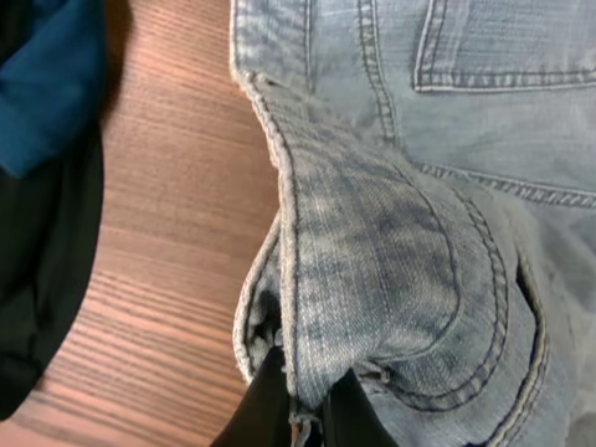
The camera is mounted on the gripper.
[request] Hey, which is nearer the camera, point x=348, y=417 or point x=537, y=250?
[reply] Looking at point x=348, y=417 and point x=537, y=250, the camera sits closer to point x=348, y=417.
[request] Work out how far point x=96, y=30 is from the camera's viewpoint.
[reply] The camera sees point x=96, y=30 at a depth of 20.5 cm.
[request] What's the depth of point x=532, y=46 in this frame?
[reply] From the look of it, point x=532, y=46 is 22.0 cm from the camera.
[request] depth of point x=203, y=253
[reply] Point x=203, y=253 lies at roughly 24.5 cm from the camera.
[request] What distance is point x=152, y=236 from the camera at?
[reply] The distance from the camera to point x=152, y=236 comes out to 24.4 cm.
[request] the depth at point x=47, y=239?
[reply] The distance from the camera to point x=47, y=239 is 23.5 cm.
